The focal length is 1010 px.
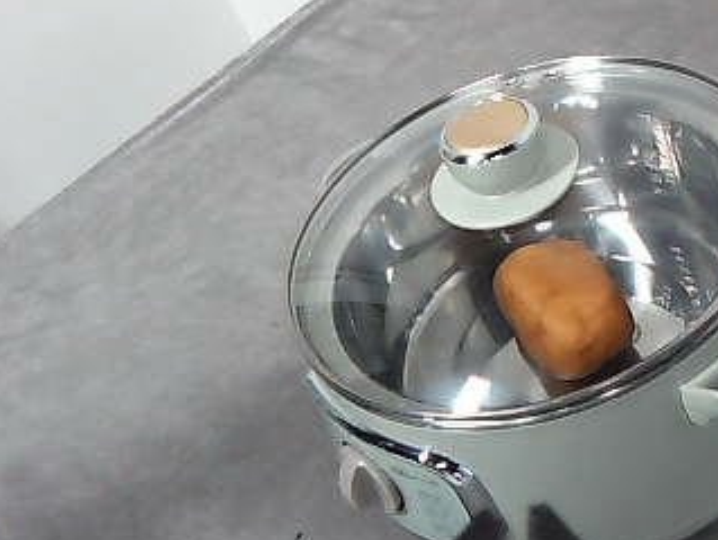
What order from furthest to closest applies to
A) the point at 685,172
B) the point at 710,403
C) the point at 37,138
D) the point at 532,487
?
1. the point at 37,138
2. the point at 685,172
3. the point at 532,487
4. the point at 710,403

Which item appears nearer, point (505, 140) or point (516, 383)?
point (505, 140)

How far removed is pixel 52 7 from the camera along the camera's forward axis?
1.61 meters

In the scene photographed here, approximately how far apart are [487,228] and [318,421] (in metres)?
0.23

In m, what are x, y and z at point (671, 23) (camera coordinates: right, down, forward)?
(0.245, -0.195, 0.782)

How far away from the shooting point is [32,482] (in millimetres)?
693

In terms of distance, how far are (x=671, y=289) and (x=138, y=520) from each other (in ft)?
1.12

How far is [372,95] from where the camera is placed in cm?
87.6

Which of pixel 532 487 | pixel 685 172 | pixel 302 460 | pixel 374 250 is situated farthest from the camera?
pixel 302 460

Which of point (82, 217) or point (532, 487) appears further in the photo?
point (82, 217)

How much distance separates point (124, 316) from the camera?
784 millimetres

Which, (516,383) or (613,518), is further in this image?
(516,383)

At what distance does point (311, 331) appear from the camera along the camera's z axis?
1.616 ft

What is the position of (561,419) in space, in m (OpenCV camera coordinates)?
(0.078, 0.058, 0.389)

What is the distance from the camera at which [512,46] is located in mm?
849

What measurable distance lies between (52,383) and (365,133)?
0.30 m

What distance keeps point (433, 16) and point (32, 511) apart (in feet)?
1.76

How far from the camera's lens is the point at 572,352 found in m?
0.48

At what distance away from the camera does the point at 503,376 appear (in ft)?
1.85

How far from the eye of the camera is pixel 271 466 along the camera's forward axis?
61.7 centimetres

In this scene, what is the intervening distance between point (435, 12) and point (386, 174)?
0.43 m

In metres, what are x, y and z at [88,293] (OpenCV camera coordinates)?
(-0.204, 0.019, 0.822)

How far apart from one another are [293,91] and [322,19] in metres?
0.12
